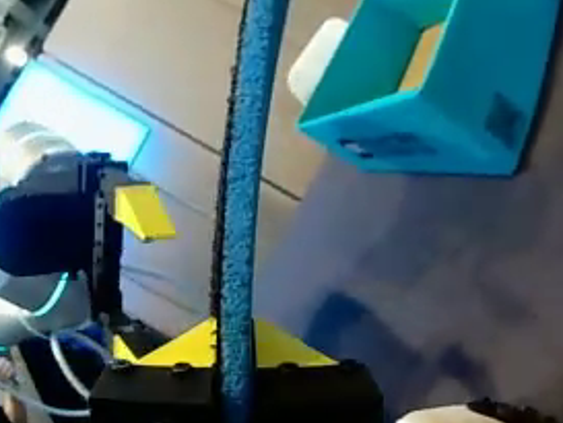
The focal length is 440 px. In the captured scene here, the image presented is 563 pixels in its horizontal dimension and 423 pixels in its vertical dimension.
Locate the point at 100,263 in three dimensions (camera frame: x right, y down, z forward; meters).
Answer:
(-0.138, 0.042, 0.313)

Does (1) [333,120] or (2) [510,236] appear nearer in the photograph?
(2) [510,236]

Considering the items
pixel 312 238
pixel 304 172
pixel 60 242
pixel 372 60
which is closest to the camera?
pixel 60 242

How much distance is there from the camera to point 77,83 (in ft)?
5.503

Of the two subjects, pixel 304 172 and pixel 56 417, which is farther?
pixel 304 172

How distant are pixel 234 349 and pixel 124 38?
2.048m

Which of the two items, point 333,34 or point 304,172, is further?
point 304,172

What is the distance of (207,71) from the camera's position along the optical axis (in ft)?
6.354

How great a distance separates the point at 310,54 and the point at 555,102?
1.561 meters

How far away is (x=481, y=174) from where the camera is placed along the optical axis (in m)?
0.441

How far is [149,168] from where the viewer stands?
1970mm

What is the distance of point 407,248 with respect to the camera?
1.682 ft

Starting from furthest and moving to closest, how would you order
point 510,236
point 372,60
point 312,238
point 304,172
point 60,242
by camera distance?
point 304,172 → point 312,238 → point 372,60 → point 510,236 → point 60,242

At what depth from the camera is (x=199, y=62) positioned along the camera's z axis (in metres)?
1.919

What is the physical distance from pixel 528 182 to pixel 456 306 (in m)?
0.135

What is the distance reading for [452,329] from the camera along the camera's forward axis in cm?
37.7

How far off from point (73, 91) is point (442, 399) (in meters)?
1.804

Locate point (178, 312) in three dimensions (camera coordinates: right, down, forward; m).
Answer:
(-0.531, 0.540, 2.204)

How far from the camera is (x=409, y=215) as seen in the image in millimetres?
540

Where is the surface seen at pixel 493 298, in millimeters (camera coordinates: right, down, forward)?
(188, 80, 348)

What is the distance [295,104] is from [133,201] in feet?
6.238

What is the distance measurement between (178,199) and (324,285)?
1.495 m

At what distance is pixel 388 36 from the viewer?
72.2 centimetres
